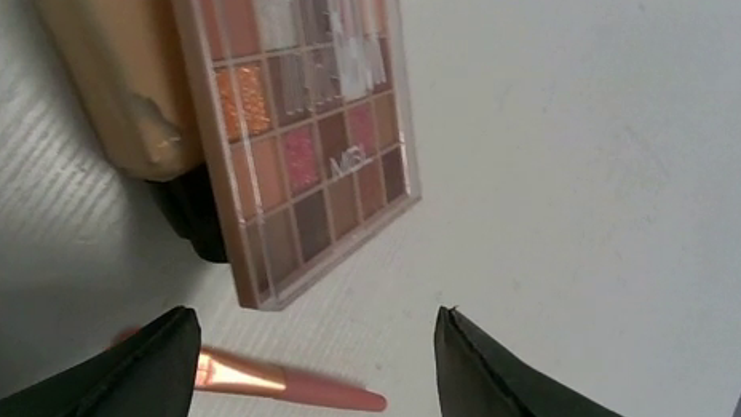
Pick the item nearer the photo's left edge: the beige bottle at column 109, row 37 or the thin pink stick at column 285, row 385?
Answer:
the beige bottle
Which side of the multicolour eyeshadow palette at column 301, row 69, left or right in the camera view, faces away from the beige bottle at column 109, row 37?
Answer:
right
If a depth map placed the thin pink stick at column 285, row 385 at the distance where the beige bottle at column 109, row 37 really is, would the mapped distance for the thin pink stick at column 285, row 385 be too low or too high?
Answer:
too low
